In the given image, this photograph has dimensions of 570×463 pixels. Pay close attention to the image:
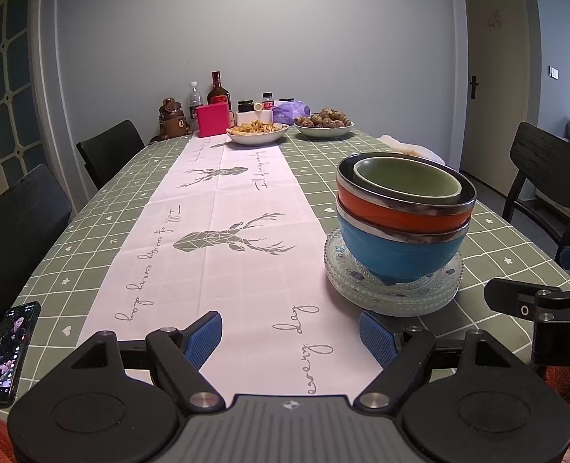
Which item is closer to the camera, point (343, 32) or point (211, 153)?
point (211, 153)

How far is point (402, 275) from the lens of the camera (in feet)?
0.758

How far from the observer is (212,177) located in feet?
2.024

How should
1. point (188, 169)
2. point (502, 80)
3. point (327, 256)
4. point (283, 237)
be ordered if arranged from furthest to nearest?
point (502, 80), point (188, 169), point (283, 237), point (327, 256)

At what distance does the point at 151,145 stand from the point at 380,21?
1.237 metres

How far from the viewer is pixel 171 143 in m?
1.008

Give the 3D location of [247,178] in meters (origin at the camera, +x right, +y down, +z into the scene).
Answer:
(-0.079, -0.111, 0.594)

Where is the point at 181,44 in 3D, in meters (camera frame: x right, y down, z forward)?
(-0.462, -0.838, 1.036)

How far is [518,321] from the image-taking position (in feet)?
0.703

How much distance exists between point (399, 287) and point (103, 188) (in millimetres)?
744

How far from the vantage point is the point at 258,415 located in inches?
2.11

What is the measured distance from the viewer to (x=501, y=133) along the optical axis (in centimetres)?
200.6

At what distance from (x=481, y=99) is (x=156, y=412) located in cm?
317.7

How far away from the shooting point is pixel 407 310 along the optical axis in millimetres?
233

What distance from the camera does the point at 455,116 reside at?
4.631 feet

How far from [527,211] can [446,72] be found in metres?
0.990

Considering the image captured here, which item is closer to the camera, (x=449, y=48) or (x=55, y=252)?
(x=55, y=252)

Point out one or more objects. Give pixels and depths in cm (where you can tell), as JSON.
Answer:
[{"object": "phone", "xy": [7, 352]}, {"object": "pale runner", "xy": [226, 221], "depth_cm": 43.7}]
